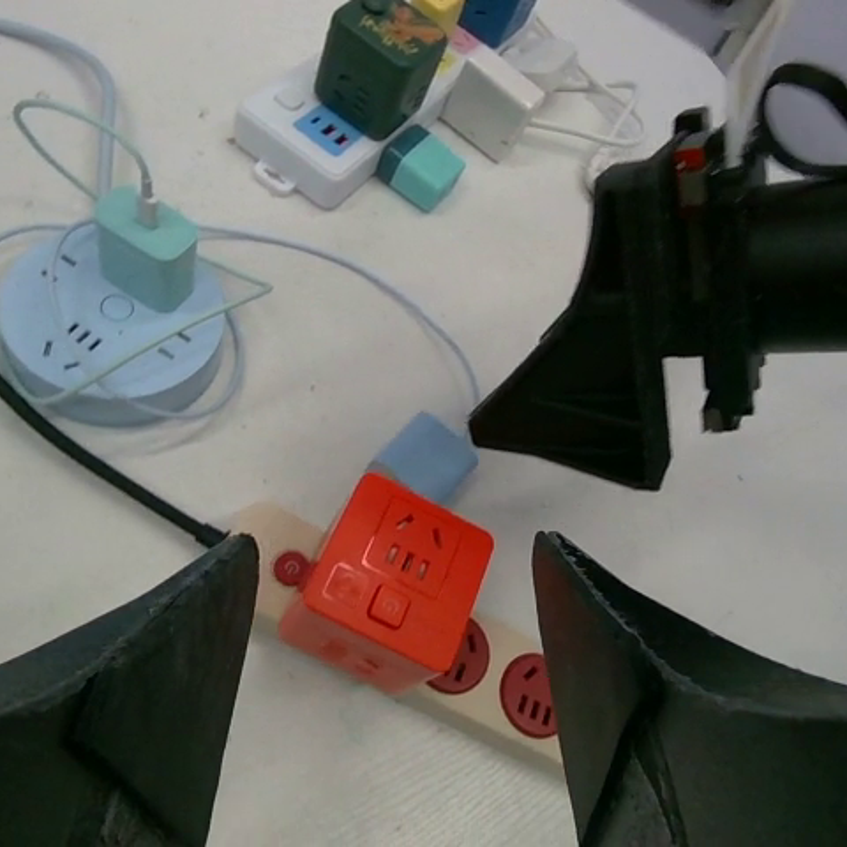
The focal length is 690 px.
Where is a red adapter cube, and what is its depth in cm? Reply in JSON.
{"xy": [382, 607], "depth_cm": 24.0}
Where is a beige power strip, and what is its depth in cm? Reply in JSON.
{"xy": [279, 533], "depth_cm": 30.4}
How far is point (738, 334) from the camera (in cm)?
21.3
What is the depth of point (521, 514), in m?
0.385
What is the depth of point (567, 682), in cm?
11.8
